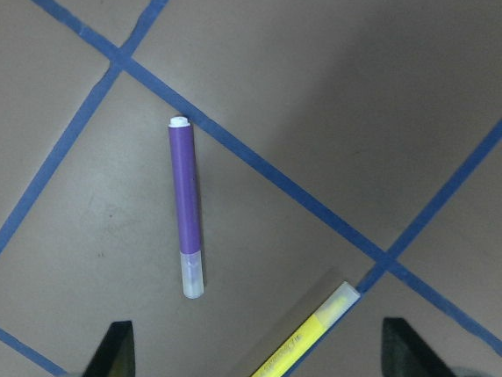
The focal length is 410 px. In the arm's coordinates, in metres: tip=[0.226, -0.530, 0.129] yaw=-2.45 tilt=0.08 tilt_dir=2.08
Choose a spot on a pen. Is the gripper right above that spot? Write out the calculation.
Pen: at (184, 206)
Spot straight below the gripper: (244, 221)
Offset right in the image ≈ -0.043 m
Offset up in the image ≈ 0.014 m
Image right, in the arm's axes = (cos(yaw), sin(yaw)) = (cos(-2.45), sin(-2.45)) = (-0.770, -0.638)
Image up, in the arm's axes = (-sin(yaw), cos(yaw)) = (0.638, -0.770)
Move = offset right · image right + offset up · image up = -0.043 · (-0.770, -0.638) + 0.014 · (0.638, -0.770) = (0.042, 0.017) m
Target = tip + move = (0.226, -0.530) + (0.042, 0.017) = (0.268, -0.513) m
Length of the move = √(0.042² + 0.017²) = 0.045 m
Lined up (within 0.02 m)? 0.045 ≥ 0.02, so no
